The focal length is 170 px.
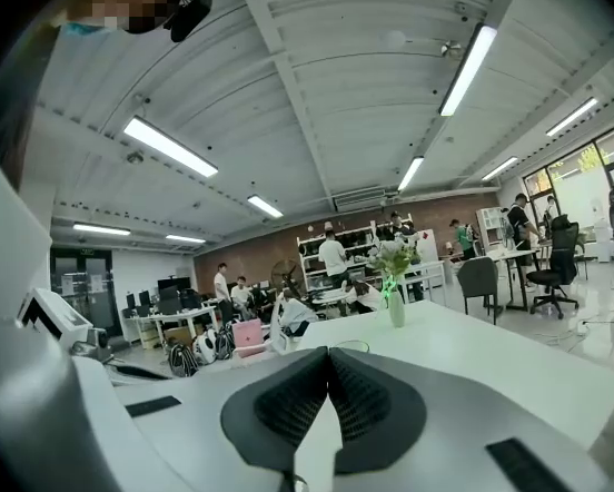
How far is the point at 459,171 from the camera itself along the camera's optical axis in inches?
157.00

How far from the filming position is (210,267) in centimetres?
613.6

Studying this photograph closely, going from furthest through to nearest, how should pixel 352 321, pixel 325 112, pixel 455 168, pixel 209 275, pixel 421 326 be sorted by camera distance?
pixel 209 275
pixel 455 168
pixel 325 112
pixel 352 321
pixel 421 326

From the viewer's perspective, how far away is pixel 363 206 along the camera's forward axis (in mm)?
5270

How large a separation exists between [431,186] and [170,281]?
32.559 feet

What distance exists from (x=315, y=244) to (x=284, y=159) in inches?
105.46

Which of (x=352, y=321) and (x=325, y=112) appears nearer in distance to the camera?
(x=352, y=321)

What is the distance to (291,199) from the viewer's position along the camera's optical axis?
5115 mm

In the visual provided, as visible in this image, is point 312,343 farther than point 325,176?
No

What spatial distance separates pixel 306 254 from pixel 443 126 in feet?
15.019

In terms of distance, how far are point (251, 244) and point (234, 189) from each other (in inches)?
93.17

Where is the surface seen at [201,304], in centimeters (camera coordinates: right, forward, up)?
(-231.3, 328.8, -121.7)

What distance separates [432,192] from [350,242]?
3404 mm

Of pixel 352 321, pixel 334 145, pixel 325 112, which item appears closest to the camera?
pixel 352 321

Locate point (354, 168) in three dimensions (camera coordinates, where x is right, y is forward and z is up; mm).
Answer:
(1111, 3860, 1900)

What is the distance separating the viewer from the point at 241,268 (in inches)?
228.55

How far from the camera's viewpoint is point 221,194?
3932 mm

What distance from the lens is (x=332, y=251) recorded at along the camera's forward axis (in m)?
3.777

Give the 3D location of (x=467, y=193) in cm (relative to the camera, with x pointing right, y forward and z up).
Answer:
(560.0, 439.5, 204.4)

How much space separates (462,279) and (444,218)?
4099 millimetres

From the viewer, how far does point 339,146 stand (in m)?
3.047

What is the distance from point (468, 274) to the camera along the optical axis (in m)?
1.501

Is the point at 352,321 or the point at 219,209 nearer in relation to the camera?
the point at 352,321
